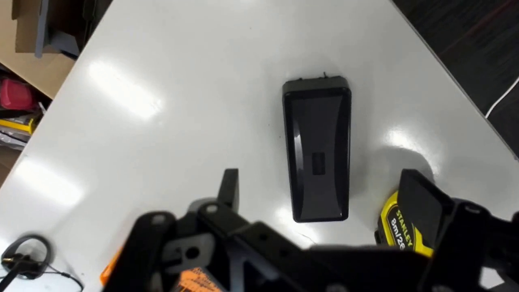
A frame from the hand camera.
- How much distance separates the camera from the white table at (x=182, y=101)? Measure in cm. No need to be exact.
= 25
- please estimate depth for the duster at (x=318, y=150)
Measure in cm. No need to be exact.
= 23
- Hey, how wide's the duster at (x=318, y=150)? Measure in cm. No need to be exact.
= 5
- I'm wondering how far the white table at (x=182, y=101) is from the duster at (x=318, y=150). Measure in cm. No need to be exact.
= 12
